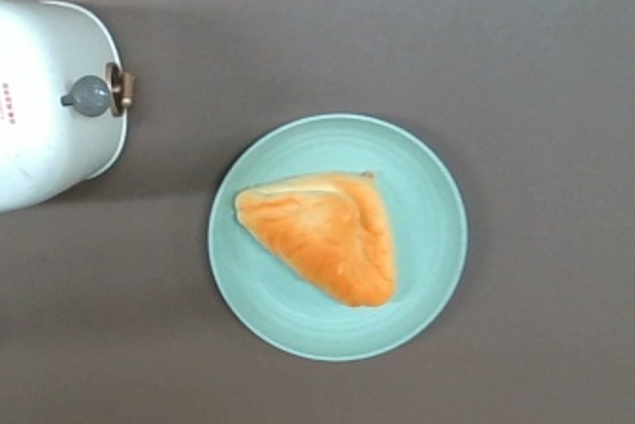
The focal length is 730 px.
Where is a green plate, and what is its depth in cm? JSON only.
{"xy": [281, 308], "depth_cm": 60.3}
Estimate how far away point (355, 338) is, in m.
0.597
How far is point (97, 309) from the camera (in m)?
0.632
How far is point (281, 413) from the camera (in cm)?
64.1
